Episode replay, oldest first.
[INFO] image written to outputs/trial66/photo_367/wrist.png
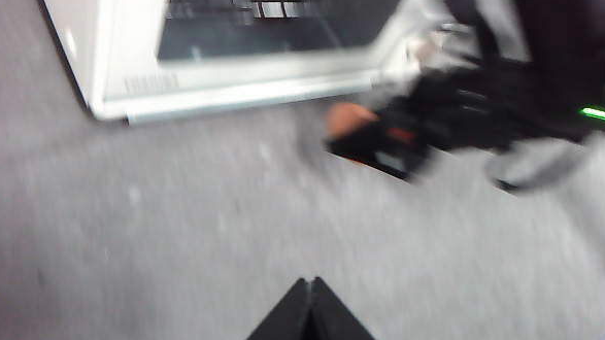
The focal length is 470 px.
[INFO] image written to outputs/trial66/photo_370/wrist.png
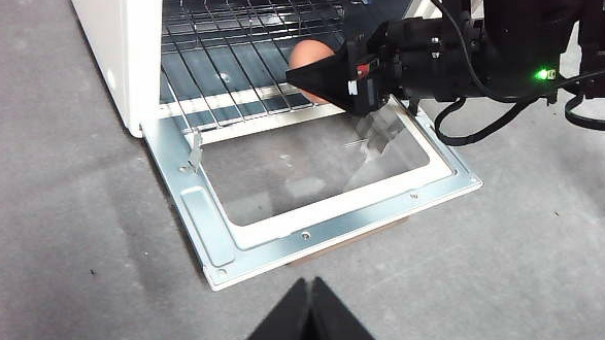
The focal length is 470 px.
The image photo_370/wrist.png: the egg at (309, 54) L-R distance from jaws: Left 2 mm
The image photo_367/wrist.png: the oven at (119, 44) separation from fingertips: 252 mm
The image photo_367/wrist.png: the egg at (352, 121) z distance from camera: 389 mm
